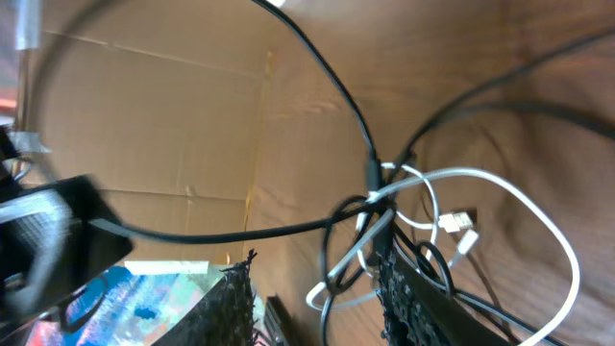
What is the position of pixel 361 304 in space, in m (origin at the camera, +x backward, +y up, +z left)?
(-0.375, -0.160, -0.069)

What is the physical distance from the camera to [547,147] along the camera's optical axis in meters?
0.203

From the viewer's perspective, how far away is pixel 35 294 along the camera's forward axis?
155mm

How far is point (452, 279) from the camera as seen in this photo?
25.8 centimetres

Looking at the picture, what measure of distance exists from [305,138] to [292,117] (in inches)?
4.06

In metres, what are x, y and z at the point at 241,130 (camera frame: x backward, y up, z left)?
(-0.951, 0.126, 0.192)

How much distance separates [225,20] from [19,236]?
2.901 feet

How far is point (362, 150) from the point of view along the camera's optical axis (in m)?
0.411

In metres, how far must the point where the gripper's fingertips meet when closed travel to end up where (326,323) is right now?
0.383

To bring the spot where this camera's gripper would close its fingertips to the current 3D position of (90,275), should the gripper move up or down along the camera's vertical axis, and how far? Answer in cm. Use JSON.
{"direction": "down", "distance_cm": 2.6}

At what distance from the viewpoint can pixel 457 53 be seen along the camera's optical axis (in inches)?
11.04

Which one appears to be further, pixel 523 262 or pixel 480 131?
pixel 480 131

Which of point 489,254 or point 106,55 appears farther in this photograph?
point 106,55

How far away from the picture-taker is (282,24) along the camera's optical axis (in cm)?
86.0

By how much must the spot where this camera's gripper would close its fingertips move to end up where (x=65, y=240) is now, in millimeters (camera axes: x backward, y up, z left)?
(-52, 2, 113)

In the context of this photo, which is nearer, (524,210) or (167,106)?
(524,210)

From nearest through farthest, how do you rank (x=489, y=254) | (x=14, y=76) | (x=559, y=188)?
(x=559, y=188)
(x=489, y=254)
(x=14, y=76)

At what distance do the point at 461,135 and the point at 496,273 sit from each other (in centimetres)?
11.4

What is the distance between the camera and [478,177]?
248 millimetres

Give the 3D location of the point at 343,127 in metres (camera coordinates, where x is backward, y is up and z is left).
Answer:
(-0.470, 0.067, -0.059)

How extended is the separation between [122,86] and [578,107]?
3.036 feet

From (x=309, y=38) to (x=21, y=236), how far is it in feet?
1.985

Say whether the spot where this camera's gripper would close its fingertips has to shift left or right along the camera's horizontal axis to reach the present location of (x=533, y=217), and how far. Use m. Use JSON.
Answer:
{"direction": "right", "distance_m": 0.153}

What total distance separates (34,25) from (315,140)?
0.747m

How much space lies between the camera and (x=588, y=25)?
18.9cm

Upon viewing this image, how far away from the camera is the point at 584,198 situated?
181 millimetres

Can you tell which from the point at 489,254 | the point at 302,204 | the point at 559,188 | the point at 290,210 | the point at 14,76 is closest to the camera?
the point at 559,188
